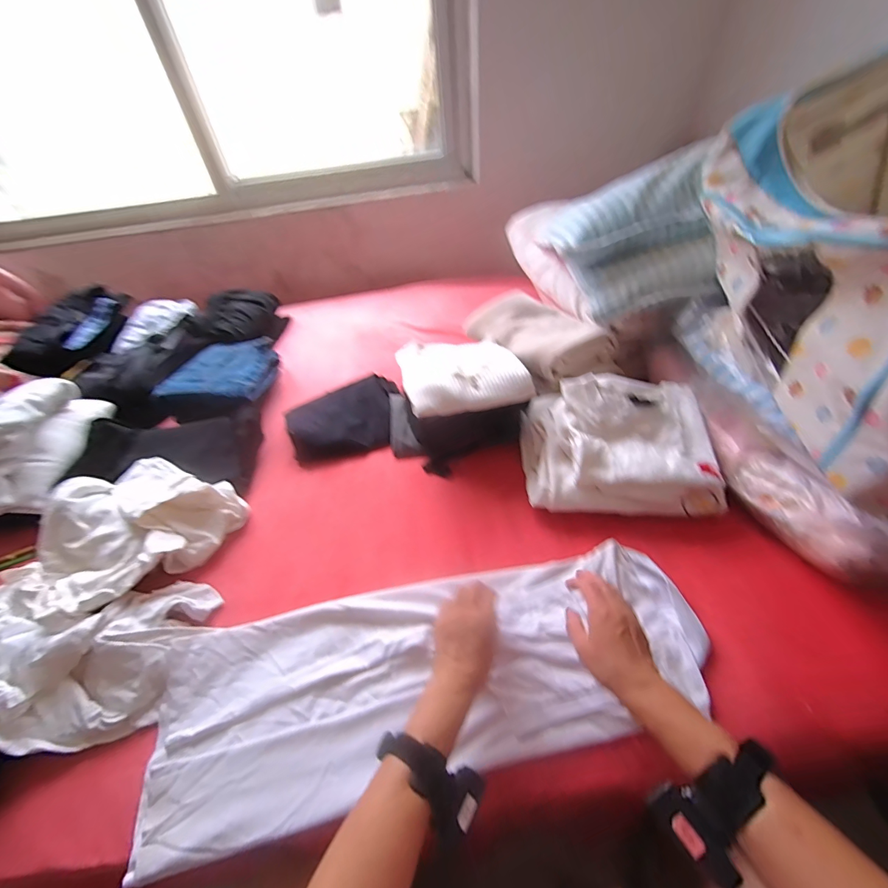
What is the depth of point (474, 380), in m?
0.735
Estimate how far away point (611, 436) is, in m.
0.640
